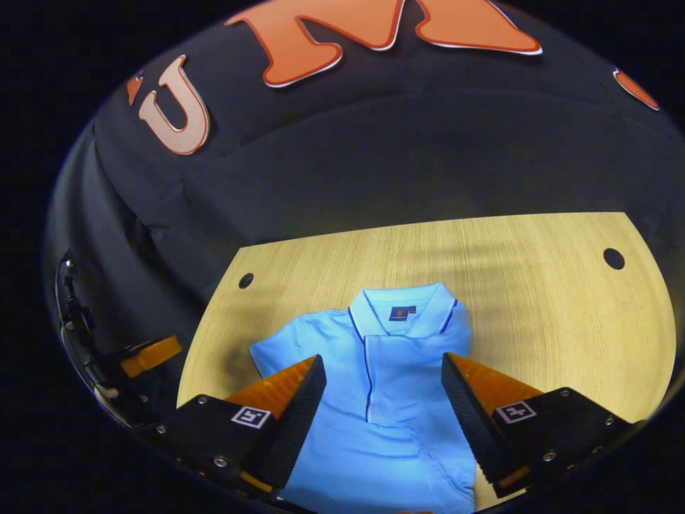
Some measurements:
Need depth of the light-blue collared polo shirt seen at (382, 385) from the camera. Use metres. Close to 0.266 metres.
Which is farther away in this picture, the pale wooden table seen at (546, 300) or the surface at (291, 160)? The surface at (291, 160), it's more distant.
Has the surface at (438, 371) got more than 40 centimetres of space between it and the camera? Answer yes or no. No
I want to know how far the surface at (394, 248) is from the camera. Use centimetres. Estimated at 45.5 centimetres.
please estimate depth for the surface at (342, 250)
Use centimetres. I'd estimate 51.6 centimetres.
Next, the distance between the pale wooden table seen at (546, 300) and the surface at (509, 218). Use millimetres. About 223 millimetres apart.
